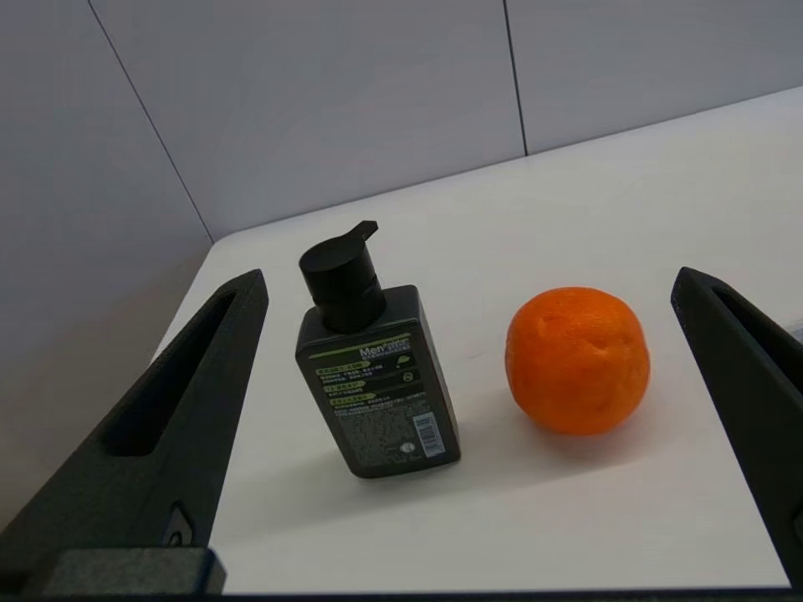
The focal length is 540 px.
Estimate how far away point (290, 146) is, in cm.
60.9
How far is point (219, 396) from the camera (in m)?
0.09
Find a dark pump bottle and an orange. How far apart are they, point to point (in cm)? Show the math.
Dark pump bottle: pixel (366, 352), depth ≈ 25.6 cm
Orange: pixel (579, 362), depth ≈ 26.1 cm
Difference in the image plane ≈ 10.2 cm
Depth difference = 26.1 − 25.6 = 0.5 cm
Distance = √(difference in the image plane² + depth difference²) = √(10.2² + 0.5²) = 10.2 cm
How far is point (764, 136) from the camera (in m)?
0.54
